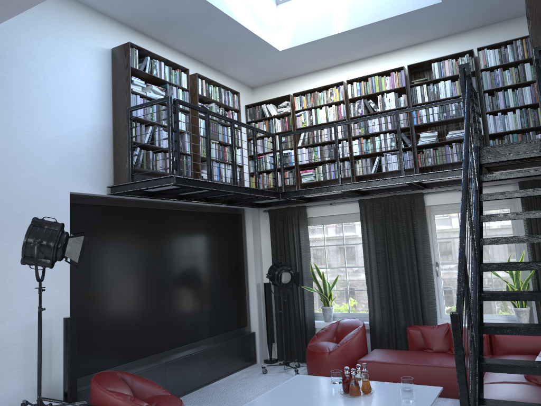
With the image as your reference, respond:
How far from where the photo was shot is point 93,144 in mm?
5053

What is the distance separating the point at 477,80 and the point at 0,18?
17.7 feet

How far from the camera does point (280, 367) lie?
22.8 feet

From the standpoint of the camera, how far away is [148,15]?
216 inches

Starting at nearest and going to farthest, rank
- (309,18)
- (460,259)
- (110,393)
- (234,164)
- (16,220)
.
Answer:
(460,259) → (110,393) → (16,220) → (234,164) → (309,18)

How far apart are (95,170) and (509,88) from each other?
16.7 ft

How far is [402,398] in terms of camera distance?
438cm

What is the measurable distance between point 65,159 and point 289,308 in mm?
4127

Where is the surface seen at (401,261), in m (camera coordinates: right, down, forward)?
(1.81, 1.07, 6.46)

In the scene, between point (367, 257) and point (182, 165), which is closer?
point (182, 165)

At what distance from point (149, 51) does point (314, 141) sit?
2805mm

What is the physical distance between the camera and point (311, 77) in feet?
24.9

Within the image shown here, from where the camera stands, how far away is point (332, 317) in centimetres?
701

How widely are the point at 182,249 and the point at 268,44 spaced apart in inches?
119

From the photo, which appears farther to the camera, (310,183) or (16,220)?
(310,183)

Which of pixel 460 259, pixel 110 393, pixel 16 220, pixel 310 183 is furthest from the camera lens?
pixel 310 183

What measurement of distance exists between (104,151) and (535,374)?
4414 mm

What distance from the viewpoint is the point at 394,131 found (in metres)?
6.66

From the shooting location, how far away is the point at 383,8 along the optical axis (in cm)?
595

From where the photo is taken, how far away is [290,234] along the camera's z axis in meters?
7.41

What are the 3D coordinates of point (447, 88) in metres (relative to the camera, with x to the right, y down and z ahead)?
(2.35, -1.27, 6.23)

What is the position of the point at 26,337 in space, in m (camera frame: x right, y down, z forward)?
(-2.17, 1.36, 4.15)

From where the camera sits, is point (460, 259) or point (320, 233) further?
point (320, 233)
